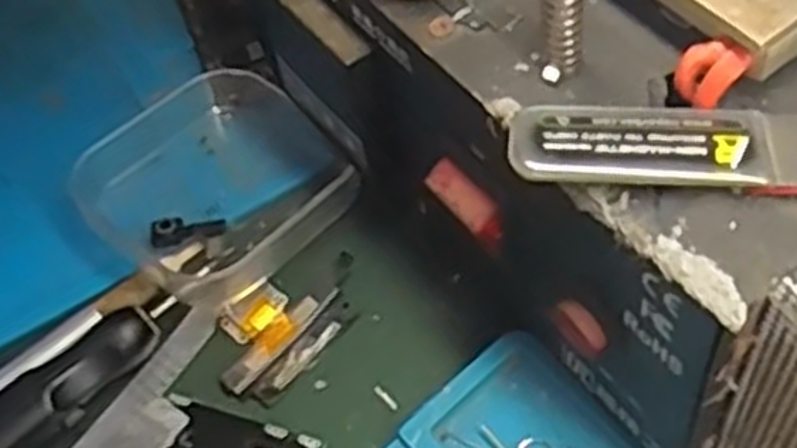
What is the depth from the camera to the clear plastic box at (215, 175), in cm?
27.2
